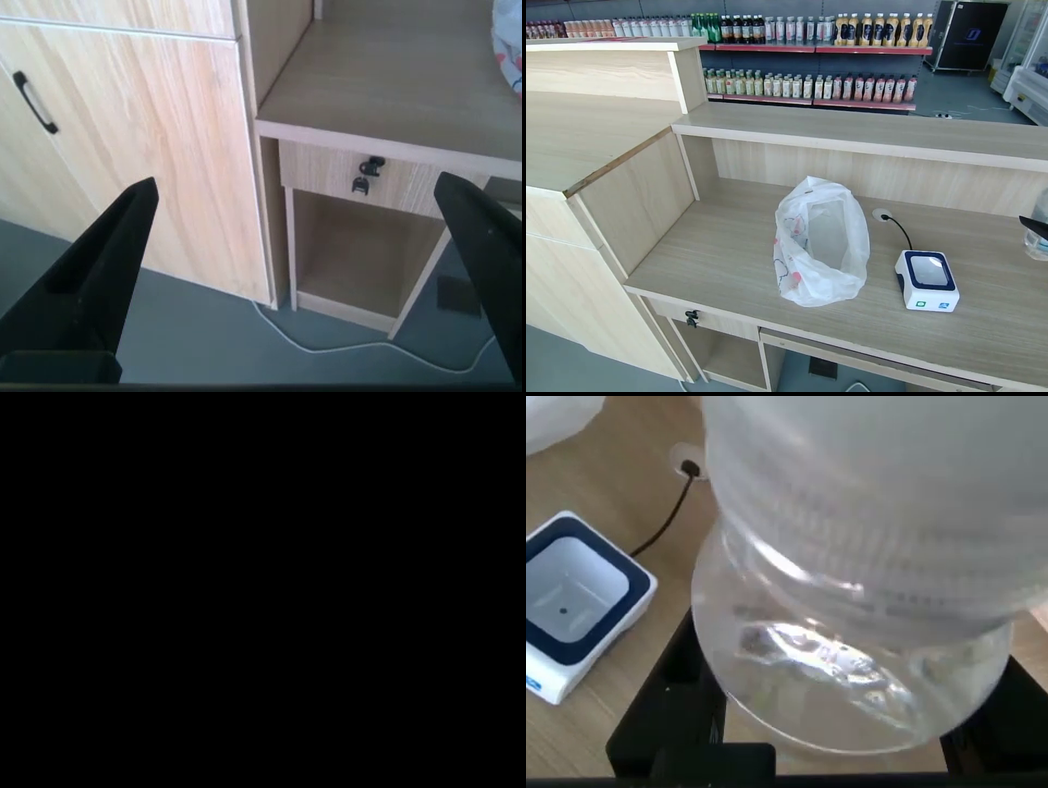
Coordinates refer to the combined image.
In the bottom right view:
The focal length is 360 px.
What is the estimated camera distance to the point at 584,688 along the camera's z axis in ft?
0.960

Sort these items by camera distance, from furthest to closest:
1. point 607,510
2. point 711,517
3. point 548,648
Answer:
point 711,517 → point 607,510 → point 548,648

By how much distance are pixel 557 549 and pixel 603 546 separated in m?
0.032

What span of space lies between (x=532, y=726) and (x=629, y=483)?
0.845 ft

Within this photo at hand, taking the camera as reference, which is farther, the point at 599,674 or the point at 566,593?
the point at 599,674

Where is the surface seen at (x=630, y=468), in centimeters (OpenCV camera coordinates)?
(-17.9, -14.2, 40.3)

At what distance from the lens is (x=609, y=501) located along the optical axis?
37.3 cm

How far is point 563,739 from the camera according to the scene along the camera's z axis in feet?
0.897

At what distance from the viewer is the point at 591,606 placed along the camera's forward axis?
0.262m

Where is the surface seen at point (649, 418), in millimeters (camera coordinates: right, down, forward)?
(-176, -222, 449)

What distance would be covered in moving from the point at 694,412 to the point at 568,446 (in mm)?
186

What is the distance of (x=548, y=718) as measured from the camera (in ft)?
0.896

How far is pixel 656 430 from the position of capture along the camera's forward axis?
1.466ft

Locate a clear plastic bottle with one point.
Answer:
(877, 614)

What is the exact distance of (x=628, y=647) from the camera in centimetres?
32.3

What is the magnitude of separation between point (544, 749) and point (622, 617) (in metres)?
0.115

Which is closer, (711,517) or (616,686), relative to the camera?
(616,686)

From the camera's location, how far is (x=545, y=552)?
0.257m
